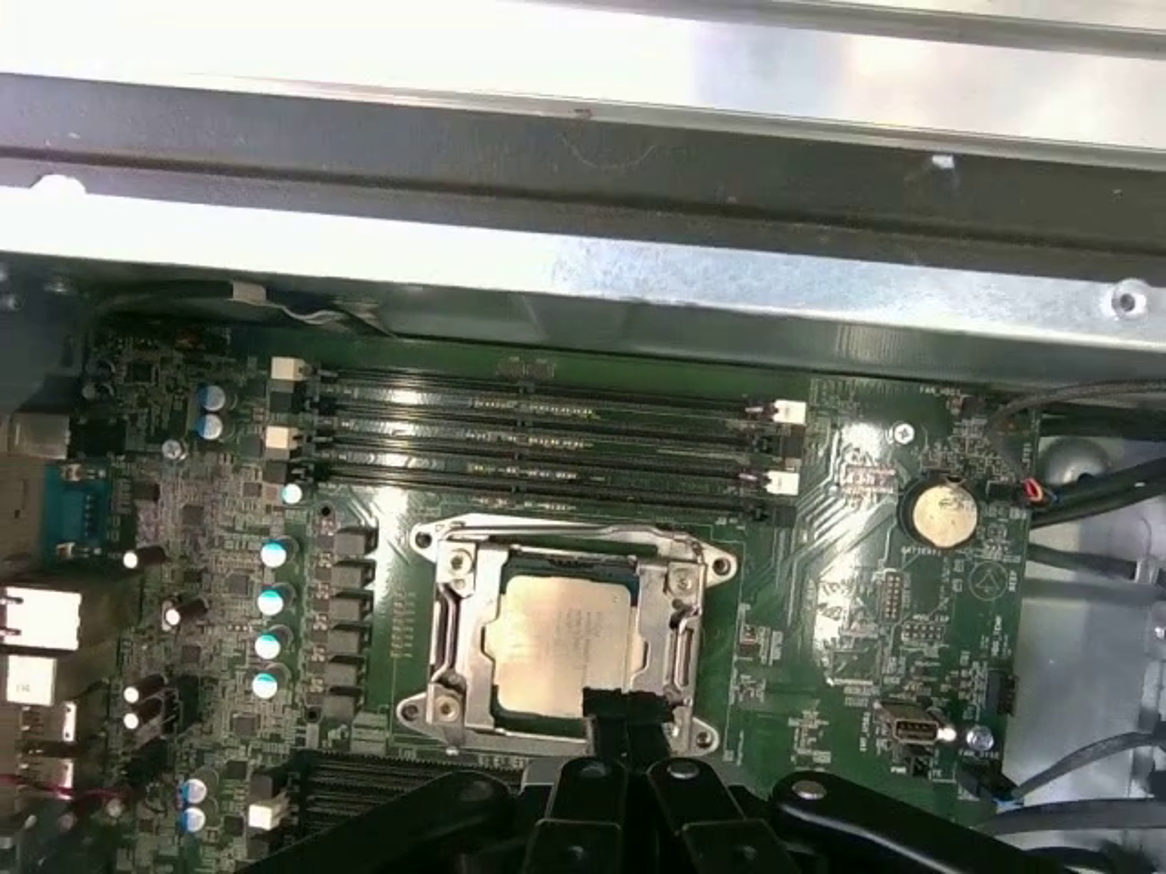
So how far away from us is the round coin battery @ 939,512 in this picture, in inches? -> About 8.8 inches.
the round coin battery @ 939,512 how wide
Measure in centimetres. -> Around 2.4 centimetres, I'd say.
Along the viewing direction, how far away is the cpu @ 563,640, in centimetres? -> Roughly 22.4 centimetres.
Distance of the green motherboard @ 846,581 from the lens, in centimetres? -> Its depth is about 23.1 centimetres.
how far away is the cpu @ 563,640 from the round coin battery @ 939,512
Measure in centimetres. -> The distance is about 12.4 centimetres.
